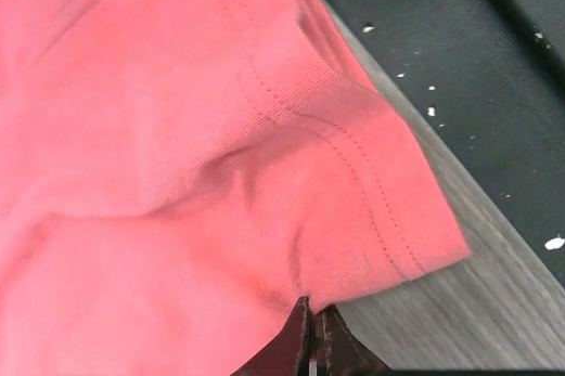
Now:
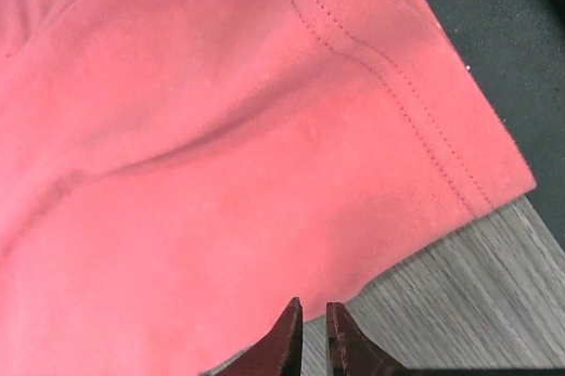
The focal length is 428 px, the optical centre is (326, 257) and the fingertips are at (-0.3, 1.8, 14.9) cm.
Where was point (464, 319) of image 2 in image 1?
[449, 336]
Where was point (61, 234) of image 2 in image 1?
[46, 277]
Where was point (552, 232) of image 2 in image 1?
[530, 244]
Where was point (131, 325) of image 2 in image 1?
[120, 363]
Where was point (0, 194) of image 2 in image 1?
out of view
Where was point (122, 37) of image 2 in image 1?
[86, 92]
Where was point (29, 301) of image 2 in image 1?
[20, 343]
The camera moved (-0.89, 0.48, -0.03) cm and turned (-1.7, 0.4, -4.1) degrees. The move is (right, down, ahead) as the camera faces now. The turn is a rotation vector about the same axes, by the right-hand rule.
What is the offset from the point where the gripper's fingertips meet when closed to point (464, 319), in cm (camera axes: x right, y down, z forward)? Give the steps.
Match in image 1: (449, 336)
Lens distortion: small
Corrected for the turn = (449, 336) rotated by (1.7, -0.4, 4.1) degrees = (440, 331)
Disparity in x = 440 - 464 = -24 px
Pixels from centre = 440 - 326 = 114 px
Depth = (focal length × move right - pixels from centre × move ahead) / disparity = (428 × (-0.89) - 114 × (-0.03)) / (-24) = (-380.92 - (-3.42)) / (-24) = -377.5 / (-24) = 15.7 cm
Right of the camera = (x - centre x) × depth / focal length = (464 - 326) × 15.7 / 428 = 5.1 cm
Down from the camera = (y - centre y) × depth / focal length = (319 - 257) × 15.7 / 428 = 2.3 cm
Offset = (right, down, depth) - fingertips = (5.1, 2.3, 15.7) - (-0.3, 1.8, 14.9) = (5.4, 0.5, 0.8) cm
Is that point where the fingertips would close? no
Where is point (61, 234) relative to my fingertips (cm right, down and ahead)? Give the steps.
Match in image 1: (46, 277)
Lens distortion: small
Corrected for the turn = (46, 277) rotated by (1.7, -0.4, 4.1) degrees = (42, 244)
Disparity in x = 42 - 61 = -19 px
Pixels from centre = 42 - 326 = -284 px
Depth = (focal length × move right - pixels from centre × move ahead) / disparity = (428 × (-0.89) - (-284) × (-0.03)) / (-19) = (-380.92 - 8.52) / (-19) = -389.44 / (-19) = 20.5 cm
Right of the camera ≈ -12.9 cm
Down from the camera ≈ -1.1 cm
Offset = (right, down, depth) - fingertips = (-12.9, -1.1, 20.5) - (-0.3, 1.8, 14.9) = (-12.6, -2.9, 5.6) cm
Is that point where the fingertips would close? no
